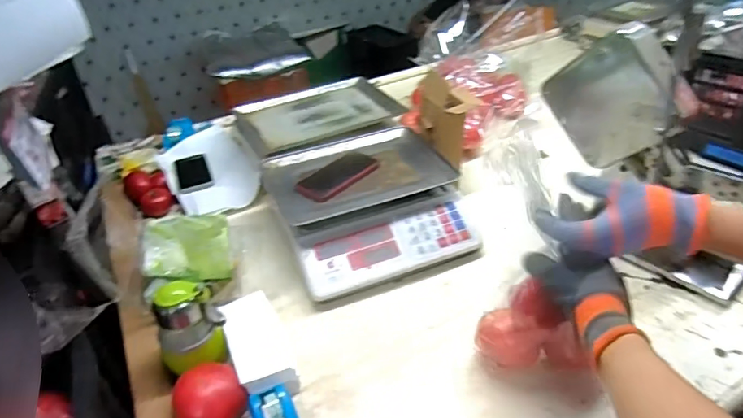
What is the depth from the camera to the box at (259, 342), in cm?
70.0
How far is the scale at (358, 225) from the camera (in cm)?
91.6
